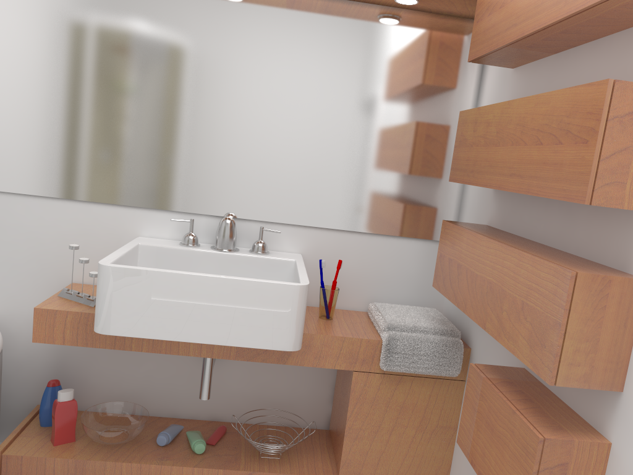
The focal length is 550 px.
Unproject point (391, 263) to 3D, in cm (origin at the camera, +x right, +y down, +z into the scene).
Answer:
(31, 11, 229)

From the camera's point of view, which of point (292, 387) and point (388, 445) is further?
point (292, 387)

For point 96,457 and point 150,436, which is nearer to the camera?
point 96,457

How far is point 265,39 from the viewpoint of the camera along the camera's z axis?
2.10 metres

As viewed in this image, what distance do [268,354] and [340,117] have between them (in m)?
0.96

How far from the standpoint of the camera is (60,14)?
2.03 metres

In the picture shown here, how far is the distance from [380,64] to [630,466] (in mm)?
1592

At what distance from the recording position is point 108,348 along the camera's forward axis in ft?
6.18

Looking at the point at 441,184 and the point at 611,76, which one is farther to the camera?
the point at 441,184

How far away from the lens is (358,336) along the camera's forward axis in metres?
1.96

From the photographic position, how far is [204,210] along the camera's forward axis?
7.16 ft

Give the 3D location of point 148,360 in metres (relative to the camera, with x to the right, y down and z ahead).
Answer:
(-0.70, 0.51, 2.27)

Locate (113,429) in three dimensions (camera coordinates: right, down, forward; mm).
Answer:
(-797, 753, 2151)

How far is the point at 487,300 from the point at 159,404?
1.48 m

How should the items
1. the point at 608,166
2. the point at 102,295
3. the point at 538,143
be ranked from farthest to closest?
1. the point at 102,295
2. the point at 538,143
3. the point at 608,166

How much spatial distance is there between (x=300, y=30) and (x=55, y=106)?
0.98 m

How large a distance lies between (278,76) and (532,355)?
1.41m

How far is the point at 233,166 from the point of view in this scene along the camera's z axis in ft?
7.10

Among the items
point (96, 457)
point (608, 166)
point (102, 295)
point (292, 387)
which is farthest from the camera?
point (292, 387)

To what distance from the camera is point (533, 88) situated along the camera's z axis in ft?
5.65

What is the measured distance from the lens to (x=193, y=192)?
7.11 ft

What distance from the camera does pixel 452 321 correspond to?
220cm

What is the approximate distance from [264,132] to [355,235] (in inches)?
21.8
